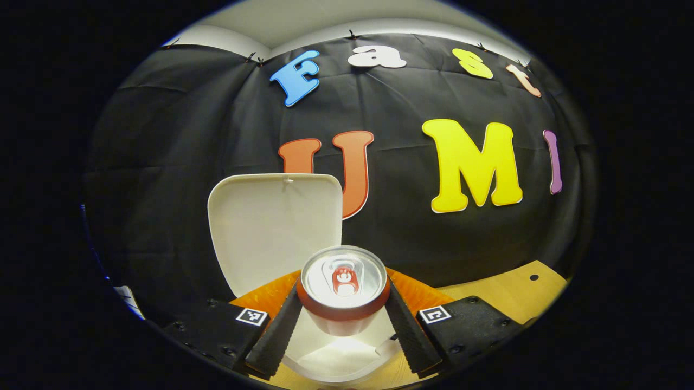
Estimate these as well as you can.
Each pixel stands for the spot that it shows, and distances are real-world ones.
Tell me the distance between the spot at pixel column 379, row 247 and the spot at pixel column 494, row 174. Answer in a sentence.
=> The vector from the spot at pixel column 379, row 247 to the spot at pixel column 494, row 174 has a length of 43 cm.
How far does the camera sit from the spot at pixel column 380, row 119? Answer in a sentence.
=> Relative to the camera, the spot at pixel column 380, row 119 sits at a depth of 46 cm.
I'd like the distance from the camera to the spot at pixel column 470, row 217. Answer in a sentence.
=> In camera coordinates, the spot at pixel column 470, row 217 has a depth of 39 cm.
What's the distance from my viewpoint to the spot at pixel column 494, row 174? Answer in a sentence.
=> The distance from the camera to the spot at pixel column 494, row 174 is 36 cm.
Let me know the depth of the spot at pixel column 399, row 192. Answer in a sentence.
=> Measured from the camera, the spot at pixel column 399, row 192 is 44 cm away.
